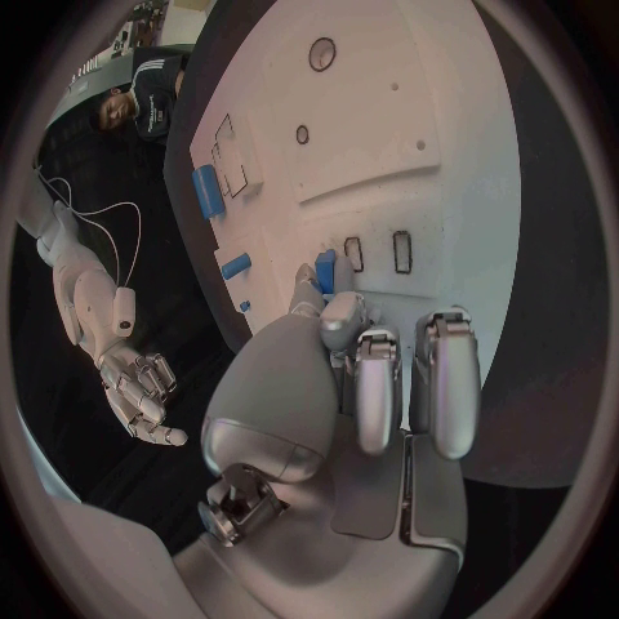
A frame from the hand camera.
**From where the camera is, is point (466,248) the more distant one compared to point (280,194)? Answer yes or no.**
No.

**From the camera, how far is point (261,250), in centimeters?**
20.3 centimeters.

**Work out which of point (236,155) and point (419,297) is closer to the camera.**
Point (419,297).

